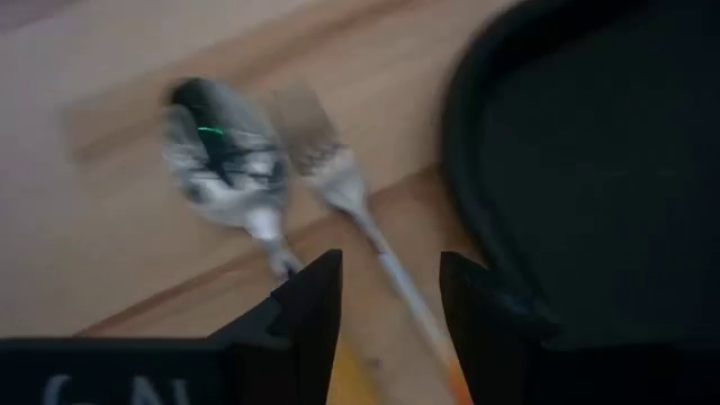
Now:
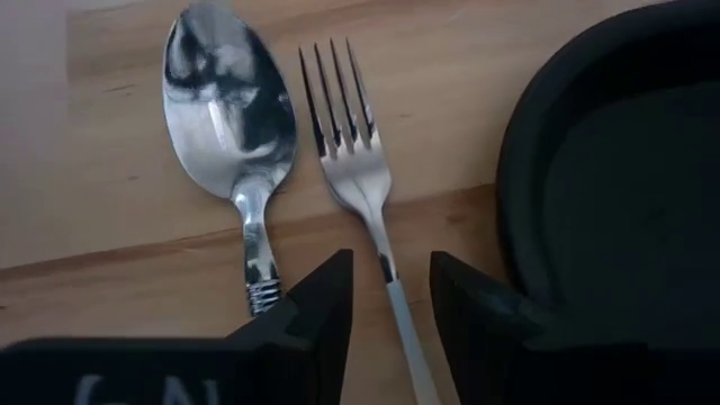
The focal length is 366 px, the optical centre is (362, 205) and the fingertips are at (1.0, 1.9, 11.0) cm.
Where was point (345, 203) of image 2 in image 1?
[335, 205]
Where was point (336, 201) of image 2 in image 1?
[328, 206]
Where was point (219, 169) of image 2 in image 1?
[230, 206]
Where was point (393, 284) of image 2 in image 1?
[387, 255]
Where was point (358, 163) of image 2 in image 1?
[334, 176]
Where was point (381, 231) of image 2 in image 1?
[367, 219]
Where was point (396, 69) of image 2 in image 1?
[345, 87]
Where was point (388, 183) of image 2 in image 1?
[362, 185]
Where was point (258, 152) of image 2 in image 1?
[261, 186]
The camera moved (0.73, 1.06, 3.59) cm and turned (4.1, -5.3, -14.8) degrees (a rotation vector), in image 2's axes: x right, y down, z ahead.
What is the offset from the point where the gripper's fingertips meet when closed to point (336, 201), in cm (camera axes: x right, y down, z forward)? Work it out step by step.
In image 1: (328, 206)
Lens distortion: small
With the camera's turn undone = (328, 206) rotated by (-4.1, 5.3, 14.8) degrees = (359, 228)
Shift in y = 228 - 201 = 27 px
Pixels from centre = 228 - 205 = 23 px
Depth = (focal length * move down - pixels from centre * move ahead) / shift = (366 * 1.06 - 23 * 3.59) / 27 = (387.96 - 82.57) / 27 = 305.39 / 27 = 11.3 cm
Right of the camera = (x - centre x) * depth / focal length = (336 - 362) * 11.3 / 366 = -0.8 cm
Down from the camera = (y - centre y) * depth / focal length = (201 - 205) * 11.3 / 366 = -0.1 cm
From the fingertips = (right, down, depth) - fingertips = (-0.8, -0.1, 11.3) - (1.0, 1.9, 11.0) = (-1.8, -2.0, 0.3) cm
Is that point where the fingertips would close? maybe
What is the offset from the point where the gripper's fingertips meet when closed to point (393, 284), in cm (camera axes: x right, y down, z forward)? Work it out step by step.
In image 1: (387, 255)
Lens distortion: small, but there's too little parallax to triangulate reliably
Estimated depth ≈ 10.8 cm
Right of the camera = (x - centre x) * depth / focal length = (393 - 362) * 10.8 / 366 = 0.9 cm
Down from the camera = (y - centre y) * depth / focal length = (284 - 205) * 10.8 / 366 = 2.3 cm
From the fingertips = (right, down, depth) - fingertips = (0.9, 2.3, 10.8) - (1.0, 1.9, 11.0) = (-0.1, 0.4, -0.2) cm
Is that point where the fingertips would close? yes
